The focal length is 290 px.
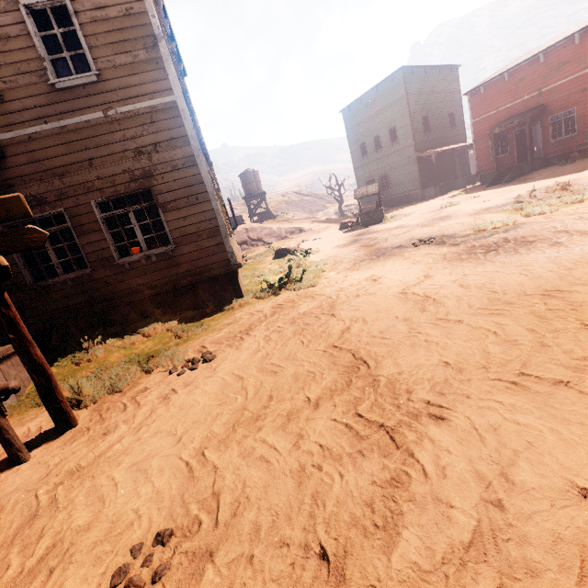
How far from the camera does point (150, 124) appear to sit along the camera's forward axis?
6.73 m

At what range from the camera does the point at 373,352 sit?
349 centimetres

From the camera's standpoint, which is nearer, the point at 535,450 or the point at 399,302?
the point at 535,450

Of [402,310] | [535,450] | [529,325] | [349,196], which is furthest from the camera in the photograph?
[349,196]

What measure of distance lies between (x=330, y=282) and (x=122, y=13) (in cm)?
733

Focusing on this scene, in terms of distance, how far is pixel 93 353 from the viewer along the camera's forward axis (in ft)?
19.1

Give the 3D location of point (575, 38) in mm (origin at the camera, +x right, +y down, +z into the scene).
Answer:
(15759, -14319, 16453)

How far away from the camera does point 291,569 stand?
61.5 inches

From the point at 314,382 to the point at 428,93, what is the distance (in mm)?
32594

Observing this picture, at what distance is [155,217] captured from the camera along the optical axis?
23.9 feet

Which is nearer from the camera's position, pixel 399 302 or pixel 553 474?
pixel 553 474

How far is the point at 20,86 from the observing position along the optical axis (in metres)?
6.17

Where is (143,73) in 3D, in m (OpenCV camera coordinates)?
(-3.33, -4.88, 6.52)

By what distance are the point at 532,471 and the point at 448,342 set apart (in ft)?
5.42

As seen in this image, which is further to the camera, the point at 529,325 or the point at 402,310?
the point at 402,310

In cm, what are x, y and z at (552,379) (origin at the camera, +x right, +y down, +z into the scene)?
(202, 67, 230)

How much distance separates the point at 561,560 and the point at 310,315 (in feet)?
13.7

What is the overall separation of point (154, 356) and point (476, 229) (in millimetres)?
8651

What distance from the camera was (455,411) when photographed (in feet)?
7.45

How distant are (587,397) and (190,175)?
301 inches

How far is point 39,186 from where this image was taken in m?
6.56

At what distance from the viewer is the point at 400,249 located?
8875mm

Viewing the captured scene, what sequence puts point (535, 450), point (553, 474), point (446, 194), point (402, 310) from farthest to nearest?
1. point (446, 194)
2. point (402, 310)
3. point (535, 450)
4. point (553, 474)
